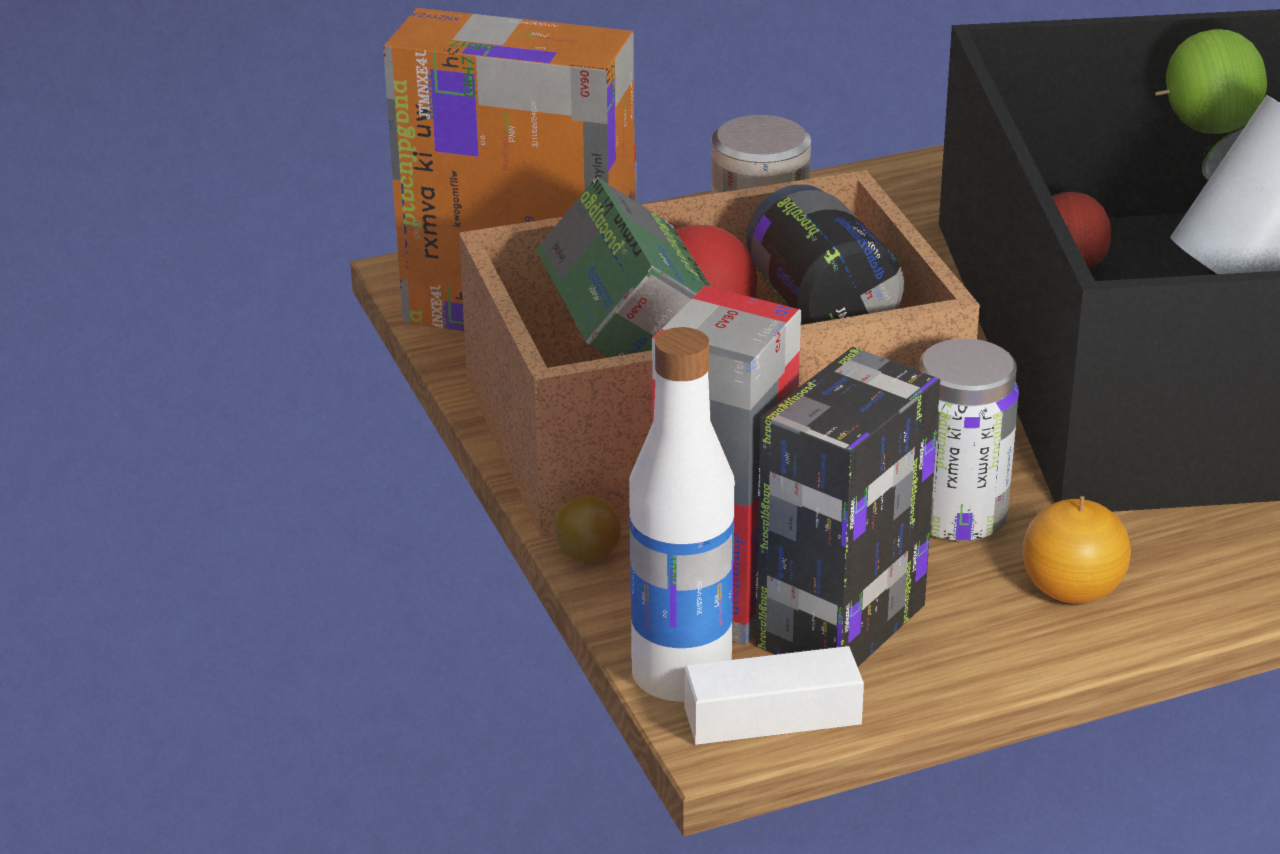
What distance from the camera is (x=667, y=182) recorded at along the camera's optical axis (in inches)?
152.47

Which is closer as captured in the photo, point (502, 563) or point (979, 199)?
point (979, 199)

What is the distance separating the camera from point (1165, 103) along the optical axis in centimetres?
189.4

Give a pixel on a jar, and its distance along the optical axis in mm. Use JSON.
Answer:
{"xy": [972, 437], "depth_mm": 1535}

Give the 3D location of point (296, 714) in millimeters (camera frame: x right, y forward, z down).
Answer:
(-390, 2794, 326)

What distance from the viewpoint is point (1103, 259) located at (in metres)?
1.889

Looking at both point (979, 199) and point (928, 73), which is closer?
point (979, 199)

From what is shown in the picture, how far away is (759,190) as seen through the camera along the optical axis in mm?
1738

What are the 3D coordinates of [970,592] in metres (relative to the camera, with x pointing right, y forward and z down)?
(0.207, 1.542, 0.104)

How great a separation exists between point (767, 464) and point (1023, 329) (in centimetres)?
33.3

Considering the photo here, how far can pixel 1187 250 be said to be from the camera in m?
1.660

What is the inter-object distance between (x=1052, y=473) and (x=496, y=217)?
17.11 inches

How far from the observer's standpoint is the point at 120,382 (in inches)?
133.50

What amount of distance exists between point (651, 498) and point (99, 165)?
8.983 feet

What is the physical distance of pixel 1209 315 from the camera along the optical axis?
1.537m

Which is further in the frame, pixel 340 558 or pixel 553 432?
pixel 340 558

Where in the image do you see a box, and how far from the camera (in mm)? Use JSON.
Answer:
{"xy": [619, 270], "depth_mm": 1571}

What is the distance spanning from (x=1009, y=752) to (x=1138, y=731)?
153 millimetres

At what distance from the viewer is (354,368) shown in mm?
3416
